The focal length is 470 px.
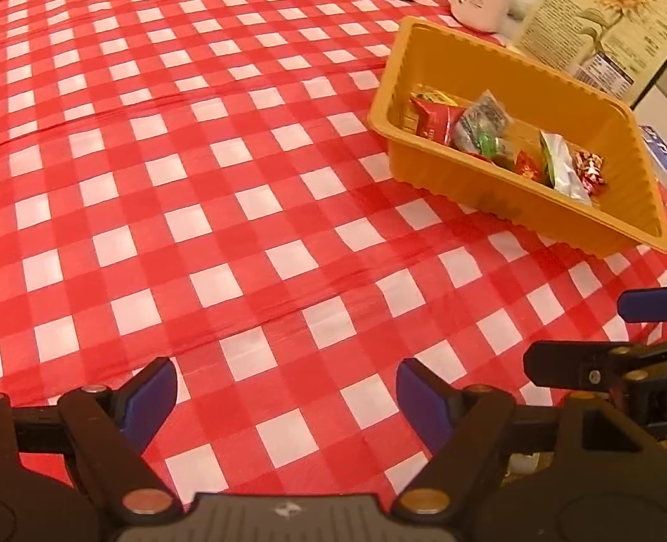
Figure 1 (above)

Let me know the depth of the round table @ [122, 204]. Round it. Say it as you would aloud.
Thirty-three centimetres
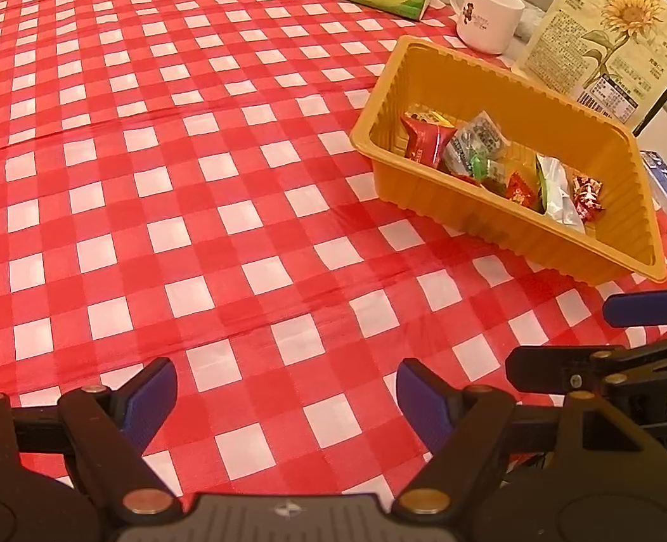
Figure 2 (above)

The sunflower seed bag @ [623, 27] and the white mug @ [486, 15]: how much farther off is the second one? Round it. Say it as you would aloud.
Ten centimetres
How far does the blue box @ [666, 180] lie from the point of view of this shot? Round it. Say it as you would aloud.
Forty-seven centimetres
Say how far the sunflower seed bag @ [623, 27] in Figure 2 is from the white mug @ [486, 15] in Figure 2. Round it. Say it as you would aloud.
Nineteen centimetres
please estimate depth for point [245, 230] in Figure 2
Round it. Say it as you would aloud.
Thirty-five centimetres
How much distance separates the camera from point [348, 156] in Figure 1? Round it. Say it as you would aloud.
Forty centimetres
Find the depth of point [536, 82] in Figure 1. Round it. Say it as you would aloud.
Forty-five centimetres
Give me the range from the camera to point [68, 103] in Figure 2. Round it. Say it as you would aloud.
Forty centimetres
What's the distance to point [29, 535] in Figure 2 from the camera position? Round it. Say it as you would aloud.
Five centimetres
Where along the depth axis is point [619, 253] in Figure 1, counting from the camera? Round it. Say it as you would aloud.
Forty centimetres
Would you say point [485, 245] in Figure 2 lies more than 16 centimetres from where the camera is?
Yes
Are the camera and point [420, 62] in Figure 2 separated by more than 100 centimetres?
No
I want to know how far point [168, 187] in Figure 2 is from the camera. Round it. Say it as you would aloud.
Thirty-six centimetres
